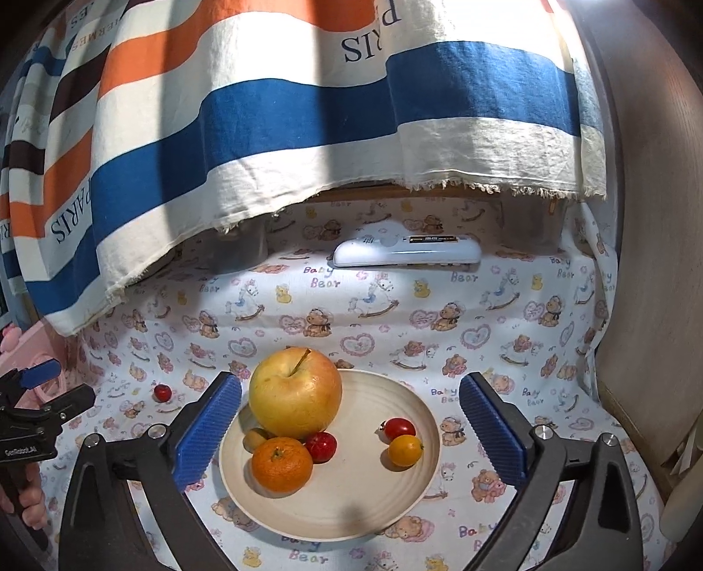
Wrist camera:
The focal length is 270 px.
> i need the depth for point (412, 442)
188 millimetres
> What's the 3D distance point (416, 517) to point (412, 442)?
65 millimetres
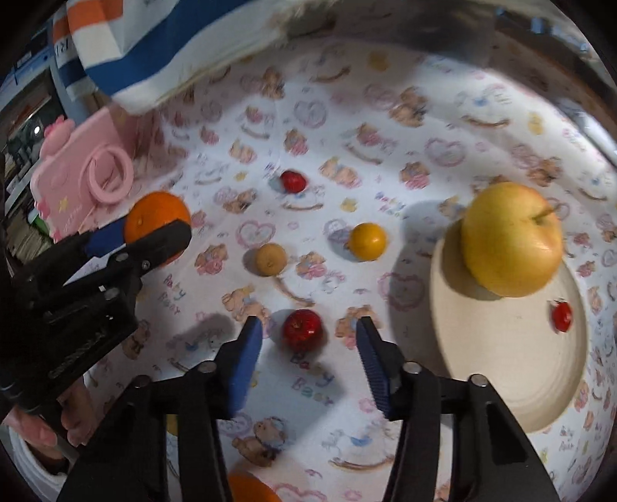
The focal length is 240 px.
> i need the depth for point (370, 64)
132 millimetres
> What's the 3D distance point (228, 135) to point (403, 226)?
239 millimetres
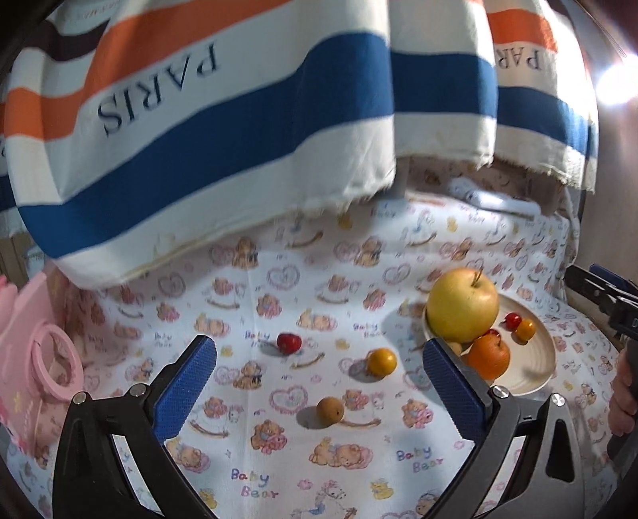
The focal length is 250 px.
> i need the depth for point (435, 250)
270 millimetres
> What's the 3D distance point (124, 156) to point (327, 234)?
215 millimetres
